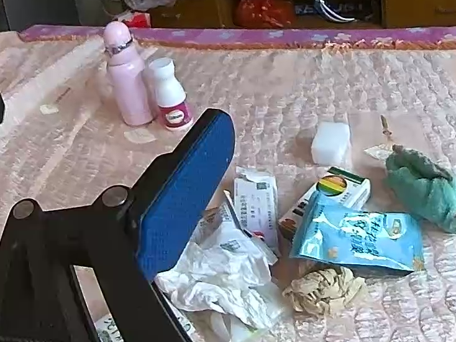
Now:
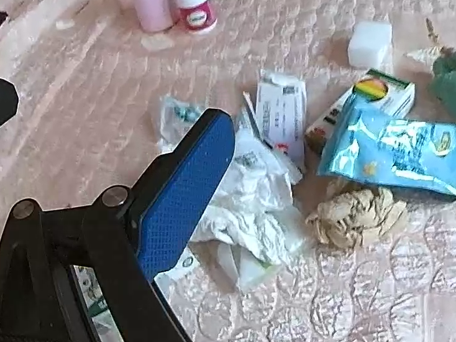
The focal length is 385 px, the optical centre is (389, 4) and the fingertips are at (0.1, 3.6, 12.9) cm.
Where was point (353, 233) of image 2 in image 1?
[322, 303]
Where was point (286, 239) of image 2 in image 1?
[268, 308]
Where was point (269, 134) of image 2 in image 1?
[247, 223]
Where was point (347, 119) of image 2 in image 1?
[312, 212]
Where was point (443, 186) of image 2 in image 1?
[395, 264]
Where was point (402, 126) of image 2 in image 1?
[359, 217]
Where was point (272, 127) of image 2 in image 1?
[249, 218]
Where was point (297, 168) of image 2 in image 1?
[272, 252]
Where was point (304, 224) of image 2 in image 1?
[282, 296]
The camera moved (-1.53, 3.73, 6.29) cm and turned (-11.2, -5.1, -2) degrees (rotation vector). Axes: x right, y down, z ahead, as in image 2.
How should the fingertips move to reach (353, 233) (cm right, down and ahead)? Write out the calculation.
In image 1: (322, 303)
Lens distortion: too large to triangulate
Depth by eye ~ 22.2 cm
Right of the camera ~ -2.4 cm
Down from the camera ~ 15.2 cm
From the fingertips = (right, down, depth) - fingertips = (-2.4, 15.2, 22.2) - (0.1, 3.6, 12.9) = (-2.5, 11.6, 9.3) cm
Between the fingers? no
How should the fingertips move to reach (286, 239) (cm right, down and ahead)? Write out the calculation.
In image 1: (268, 308)
Lens distortion: too large to triangulate
Depth by eye ~ 22.7 cm
Right of the camera ~ -7.3 cm
Down from the camera ~ 16.6 cm
From the fingertips = (right, down, depth) - fingertips = (-7.3, 16.6, 22.7) - (0.1, 3.6, 12.9) = (-7.4, 13.0, 9.8) cm
Between the fingers? no
